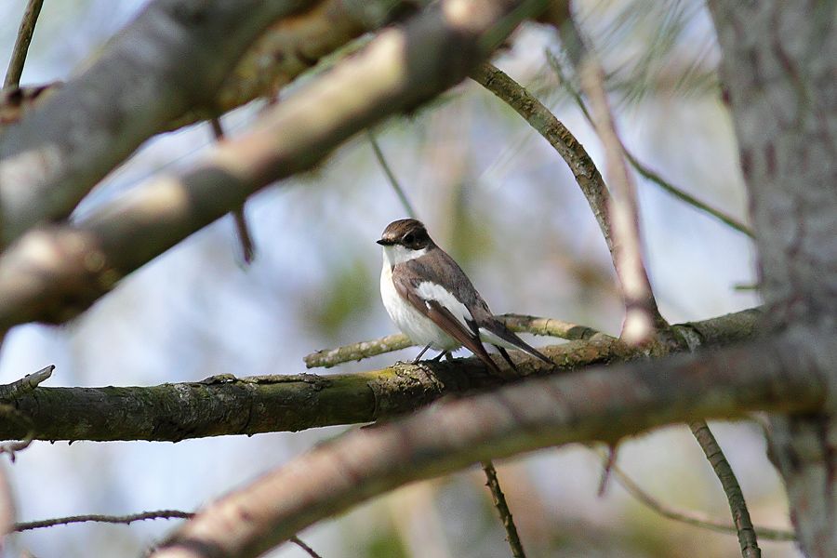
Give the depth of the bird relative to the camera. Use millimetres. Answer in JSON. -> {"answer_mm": 784}
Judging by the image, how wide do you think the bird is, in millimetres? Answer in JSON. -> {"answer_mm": 50}
